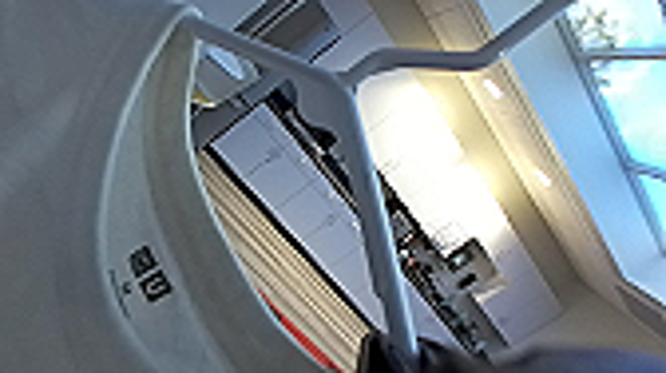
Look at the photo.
> In this picture, how far from the camera is point 616,216?
A: 4.45 m
B: 7.32 m
C: 12.05 m
A
